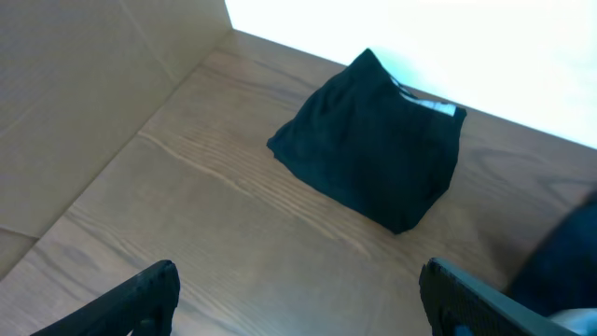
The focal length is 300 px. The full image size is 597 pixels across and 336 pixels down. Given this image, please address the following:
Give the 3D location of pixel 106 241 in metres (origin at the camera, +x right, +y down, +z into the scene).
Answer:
(-0.332, 0.125, 0.515)

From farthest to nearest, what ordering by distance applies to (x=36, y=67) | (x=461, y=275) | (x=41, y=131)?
(x=41, y=131), (x=36, y=67), (x=461, y=275)

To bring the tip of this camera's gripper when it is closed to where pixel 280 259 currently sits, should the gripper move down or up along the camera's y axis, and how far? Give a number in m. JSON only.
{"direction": "down", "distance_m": 0.109}

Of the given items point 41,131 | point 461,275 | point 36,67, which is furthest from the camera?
point 41,131

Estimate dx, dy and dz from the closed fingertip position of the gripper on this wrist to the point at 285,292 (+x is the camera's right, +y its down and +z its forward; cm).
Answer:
(-2.1, 15.3, 35.9)

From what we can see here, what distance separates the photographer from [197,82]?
671 mm

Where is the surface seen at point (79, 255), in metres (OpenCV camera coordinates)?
(-0.373, 0.147, 0.507)

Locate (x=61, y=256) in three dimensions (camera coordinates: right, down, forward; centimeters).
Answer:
(-40.7, 14.9, 50.9)

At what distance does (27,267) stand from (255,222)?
390mm

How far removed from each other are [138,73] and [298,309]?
506mm

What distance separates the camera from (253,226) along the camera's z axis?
506mm

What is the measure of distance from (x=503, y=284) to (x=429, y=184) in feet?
0.572

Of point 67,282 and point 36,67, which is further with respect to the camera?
point 67,282

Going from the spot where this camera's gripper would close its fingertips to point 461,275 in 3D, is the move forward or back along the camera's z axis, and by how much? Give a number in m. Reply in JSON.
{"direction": "back", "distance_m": 0.017}

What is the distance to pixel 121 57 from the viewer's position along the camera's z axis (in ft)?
1.722

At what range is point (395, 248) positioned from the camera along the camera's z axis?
47.1cm

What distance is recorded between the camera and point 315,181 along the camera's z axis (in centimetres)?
50.4

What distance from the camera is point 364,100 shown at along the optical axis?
550 mm

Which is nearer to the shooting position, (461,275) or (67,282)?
(461,275)

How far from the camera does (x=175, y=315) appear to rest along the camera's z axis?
0.451 metres

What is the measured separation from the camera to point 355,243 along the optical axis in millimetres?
480

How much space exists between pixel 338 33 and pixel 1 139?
570 mm

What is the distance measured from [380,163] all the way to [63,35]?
51.3 centimetres

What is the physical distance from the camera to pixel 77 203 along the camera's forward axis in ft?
1.816

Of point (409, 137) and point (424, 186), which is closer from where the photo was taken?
point (424, 186)

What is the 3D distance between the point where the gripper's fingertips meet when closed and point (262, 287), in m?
0.398

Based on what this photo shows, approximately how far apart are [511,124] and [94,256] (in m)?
0.774
